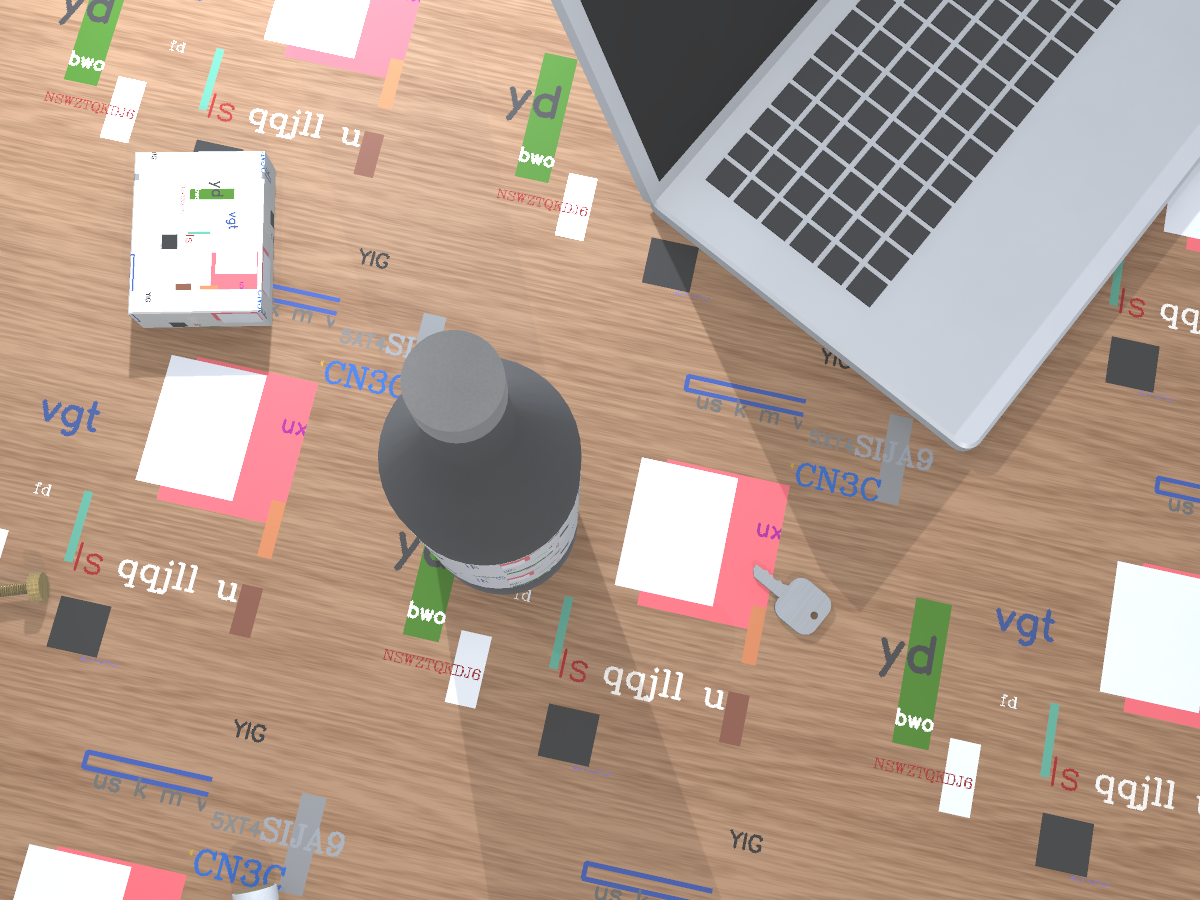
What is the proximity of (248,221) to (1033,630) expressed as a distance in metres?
0.46

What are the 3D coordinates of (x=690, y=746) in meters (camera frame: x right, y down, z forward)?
(0.045, 0.149, 0.643)

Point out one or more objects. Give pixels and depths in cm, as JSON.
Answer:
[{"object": "box", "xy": [202, 239], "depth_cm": 65.9}]

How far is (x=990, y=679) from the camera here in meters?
0.65

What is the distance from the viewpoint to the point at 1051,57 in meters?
0.70

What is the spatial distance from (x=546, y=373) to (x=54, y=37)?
13.04 inches

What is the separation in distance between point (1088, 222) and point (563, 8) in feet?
1.03

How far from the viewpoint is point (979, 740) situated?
64.7 centimetres

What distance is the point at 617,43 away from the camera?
59.8 cm

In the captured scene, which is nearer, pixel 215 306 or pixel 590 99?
pixel 215 306

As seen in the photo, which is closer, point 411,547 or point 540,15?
point 411,547

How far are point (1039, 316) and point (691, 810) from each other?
1.032 ft

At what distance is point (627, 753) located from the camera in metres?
0.64

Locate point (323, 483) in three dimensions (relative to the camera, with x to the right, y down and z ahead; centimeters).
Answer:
(-14.3, 1.7, 66.3)

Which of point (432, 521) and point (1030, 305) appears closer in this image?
point (432, 521)

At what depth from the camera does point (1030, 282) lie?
0.68 m

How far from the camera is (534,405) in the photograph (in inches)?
17.71

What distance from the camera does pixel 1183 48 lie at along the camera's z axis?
2.324ft
